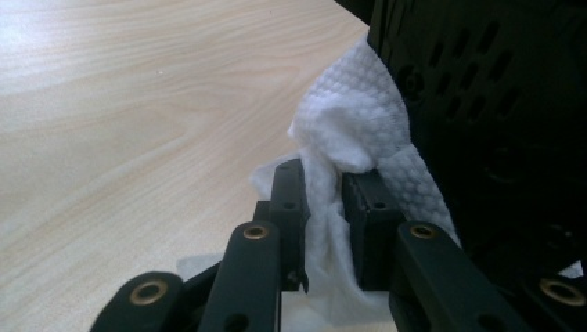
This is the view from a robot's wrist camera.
camera-to-surface at (144,205) distance (centimeters) = 13.4
camera-to-crumpled white wipe at (345,125) distance (centimeters) = 9.4
the surface at (134,241) depth (centimeters) = 12.3
real distance the surface at (144,205) to the crumpled white wipe at (345,125) (centimeters) = 9.6
camera range to the surface at (362,212) (centimeters) = 7.7
distance the surface at (176,271) to the surface at (13,133) (centimeters) = 9.5
depth of the surface at (422,129) (centimeters) = 8.1
